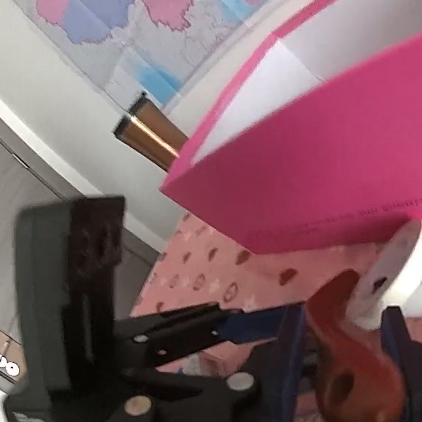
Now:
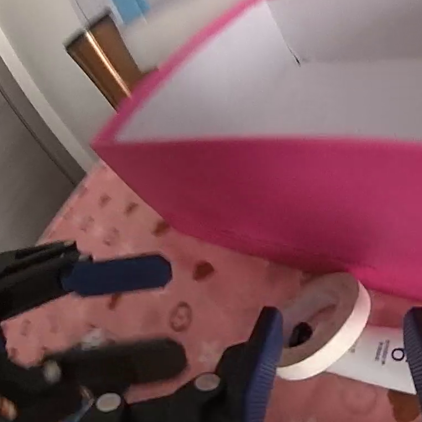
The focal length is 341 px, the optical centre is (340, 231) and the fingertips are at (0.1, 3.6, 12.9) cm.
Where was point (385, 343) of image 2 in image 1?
out of view
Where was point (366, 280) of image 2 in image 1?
out of view
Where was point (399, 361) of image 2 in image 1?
out of view
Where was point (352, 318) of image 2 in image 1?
[419, 247]
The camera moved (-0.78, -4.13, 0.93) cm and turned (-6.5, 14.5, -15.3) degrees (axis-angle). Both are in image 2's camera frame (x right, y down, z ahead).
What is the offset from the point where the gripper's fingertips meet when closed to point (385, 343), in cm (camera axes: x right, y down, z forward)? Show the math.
In image 1: out of view, so can't triangulate
Depth ≈ 14.1 cm
Right of the camera ≈ 1.9 cm
Down from the camera ≈ 4.8 cm
Offset = (right, down, depth) - fingertips = (1.9, 4.8, 14.1) - (0.1, 3.6, 12.9) = (1.8, 1.2, 1.2) cm
Between the fingers? maybe
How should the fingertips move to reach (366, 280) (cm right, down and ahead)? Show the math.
In image 1: out of view, so can't triangulate
Depth ≈ 17.0 cm
Right of the camera = (x - centre x) · depth / focal length = (366 - 340) · 17.0 / 341 = 1.3 cm
Down from the camera = (y - centre y) · depth / focal length = (280 - 231) · 17.0 / 341 = 2.4 cm
Offset = (right, down, depth) - fingertips = (1.3, 2.4, 17.0) - (0.1, 3.6, 12.9) = (1.2, -1.2, 4.1) cm
Between the fingers? no
